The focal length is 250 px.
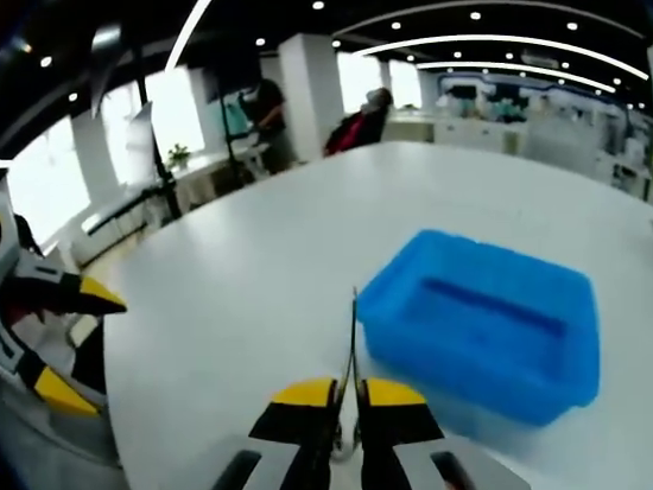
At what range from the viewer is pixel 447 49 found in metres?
3.59

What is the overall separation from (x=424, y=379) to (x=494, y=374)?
5.6 centimetres

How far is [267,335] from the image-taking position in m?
0.22

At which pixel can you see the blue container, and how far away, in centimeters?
(486,332), 16.8 centimeters

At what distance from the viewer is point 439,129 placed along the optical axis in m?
2.27

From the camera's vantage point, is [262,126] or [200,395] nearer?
[200,395]

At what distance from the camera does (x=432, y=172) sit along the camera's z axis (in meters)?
0.57

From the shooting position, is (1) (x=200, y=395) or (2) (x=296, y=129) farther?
(2) (x=296, y=129)

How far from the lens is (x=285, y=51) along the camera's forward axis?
318.6 cm

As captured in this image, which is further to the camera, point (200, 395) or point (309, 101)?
point (309, 101)

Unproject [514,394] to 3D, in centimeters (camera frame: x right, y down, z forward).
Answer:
(10.9, 8.8, 9.7)

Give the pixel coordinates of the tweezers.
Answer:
[353,337]

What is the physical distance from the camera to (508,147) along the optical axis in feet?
6.17

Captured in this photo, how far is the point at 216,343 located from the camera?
0.21 meters

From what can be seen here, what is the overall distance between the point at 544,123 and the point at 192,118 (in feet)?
14.95

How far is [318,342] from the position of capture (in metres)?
0.20

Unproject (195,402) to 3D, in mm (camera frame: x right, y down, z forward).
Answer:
(-112, 128, 157)

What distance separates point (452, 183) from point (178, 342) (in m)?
0.56

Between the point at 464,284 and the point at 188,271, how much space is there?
37.2 centimetres
